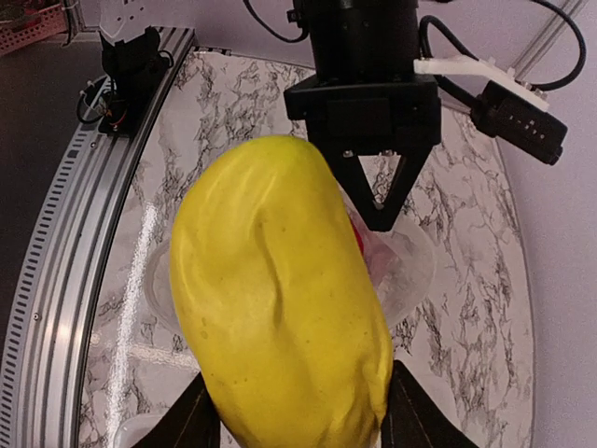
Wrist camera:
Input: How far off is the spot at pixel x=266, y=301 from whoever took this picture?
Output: 7 centimetres
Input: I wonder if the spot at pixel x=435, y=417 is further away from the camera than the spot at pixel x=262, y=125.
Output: no
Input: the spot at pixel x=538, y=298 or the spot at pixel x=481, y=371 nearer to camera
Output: the spot at pixel x=481, y=371
